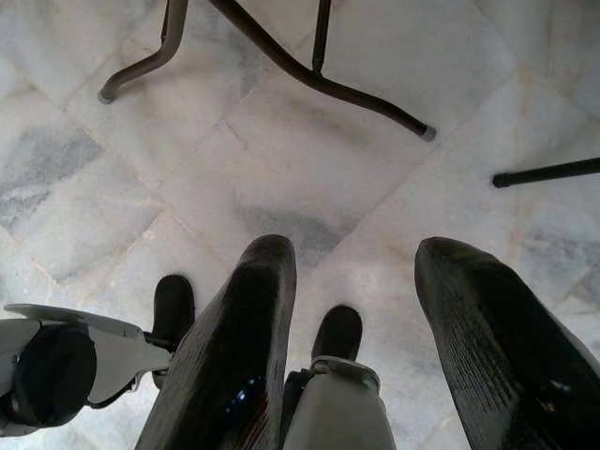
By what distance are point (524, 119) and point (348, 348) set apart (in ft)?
1.630

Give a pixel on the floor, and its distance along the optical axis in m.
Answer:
(280, 123), 0.693 m

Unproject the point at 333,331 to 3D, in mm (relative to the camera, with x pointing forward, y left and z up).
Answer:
(622, -56, -178)

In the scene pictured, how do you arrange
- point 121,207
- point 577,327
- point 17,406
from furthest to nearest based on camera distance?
point 121,207
point 577,327
point 17,406

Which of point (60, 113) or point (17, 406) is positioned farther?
point (60, 113)

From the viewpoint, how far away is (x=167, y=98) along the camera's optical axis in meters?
0.724

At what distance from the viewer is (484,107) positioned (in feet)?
2.186

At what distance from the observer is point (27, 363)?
31.0 centimetres

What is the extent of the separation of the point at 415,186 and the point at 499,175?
139mm

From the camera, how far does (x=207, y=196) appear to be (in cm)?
69.0

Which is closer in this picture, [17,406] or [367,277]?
[17,406]

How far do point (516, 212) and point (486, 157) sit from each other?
10.7 cm

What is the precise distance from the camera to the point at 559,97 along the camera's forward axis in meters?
0.657

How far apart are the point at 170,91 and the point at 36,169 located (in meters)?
0.304

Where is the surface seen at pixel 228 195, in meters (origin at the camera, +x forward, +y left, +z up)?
(0.686, 0.128, 0.049)

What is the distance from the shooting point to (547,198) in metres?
0.638

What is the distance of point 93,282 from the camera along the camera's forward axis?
692 mm

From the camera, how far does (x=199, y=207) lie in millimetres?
689
